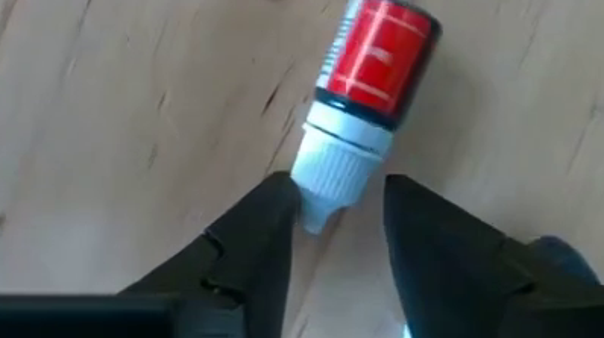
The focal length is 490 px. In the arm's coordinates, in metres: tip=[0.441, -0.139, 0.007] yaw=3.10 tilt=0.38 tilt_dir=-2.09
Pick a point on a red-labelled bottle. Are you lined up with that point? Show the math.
Red-labelled bottle: at (372, 78)
Spot straight below the gripper: (346, 198)
Gap right in the picture ≈ -0.004 m
Gap up in the picture ≈ 0.025 m
Picture right, in the arm's axes = (cos(yaw), sin(yaw)) = (cos(3.10), sin(3.10)) = (-0.999, 0.042)
Picture up, in the arm's axes = (-sin(yaw), cos(yaw)) = (-0.042, -0.999)
Move = gap right × picture right + gap up × picture up = -0.004 × (-0.999, 0.042) + 0.025 × (-0.042, -0.999) = (0.003, -0.025) m
New position = tip + move = (0.441, -0.139) + (0.003, -0.025) = (0.444, -0.164) m
Length of the move = √(0.003² + (-0.025)²) = 0.025 m
Lined up (within 0.02 m)? 0.025 ≥ 0.02, so no
